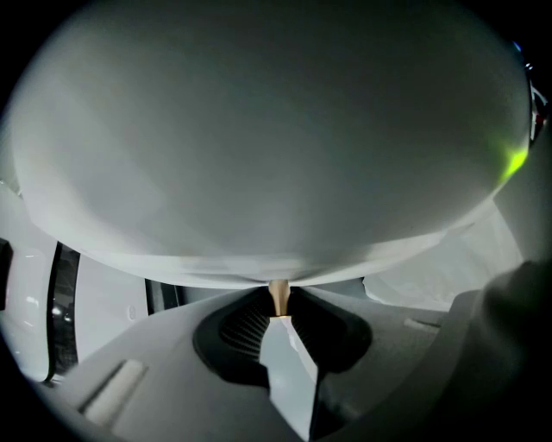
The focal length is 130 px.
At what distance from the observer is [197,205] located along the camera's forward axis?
51 millimetres

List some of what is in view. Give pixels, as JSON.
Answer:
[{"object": "small tan knob", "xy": [279, 296]}]

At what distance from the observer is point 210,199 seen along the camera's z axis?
50 mm

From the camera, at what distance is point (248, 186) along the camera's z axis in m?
0.048
